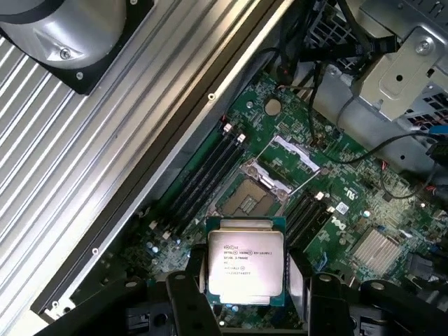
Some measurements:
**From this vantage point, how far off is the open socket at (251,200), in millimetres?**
339

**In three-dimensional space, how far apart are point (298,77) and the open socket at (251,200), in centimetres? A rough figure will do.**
17

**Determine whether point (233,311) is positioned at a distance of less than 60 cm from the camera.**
Yes

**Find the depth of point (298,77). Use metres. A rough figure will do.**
0.35

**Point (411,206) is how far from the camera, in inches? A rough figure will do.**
13

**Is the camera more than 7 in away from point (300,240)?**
Yes

